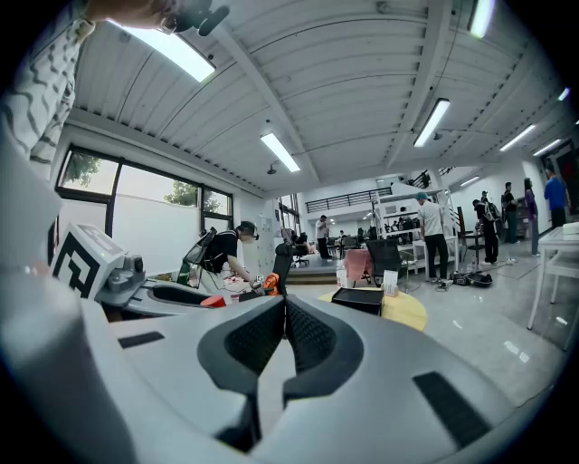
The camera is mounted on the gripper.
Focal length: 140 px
depth to the point at (x=329, y=107): 152 cm
nearest to cam (the point at (x=264, y=172)|the point at (x=398, y=295)): the point at (x=398, y=295)
3D dist the point at (x=409, y=163) to the point at (x=398, y=295): 405 cm
depth diff the point at (x=409, y=163) - the point at (x=332, y=113): 114 cm
camera-to-point at (x=234, y=147) distance: 218 cm
3D distance between the point at (x=234, y=147) and the point at (x=332, y=113): 174 cm
straight-line distance the point at (x=264, y=172) to the point at (x=329, y=107): 212 cm
the point at (x=335, y=156) distance from viewpoint: 279 cm
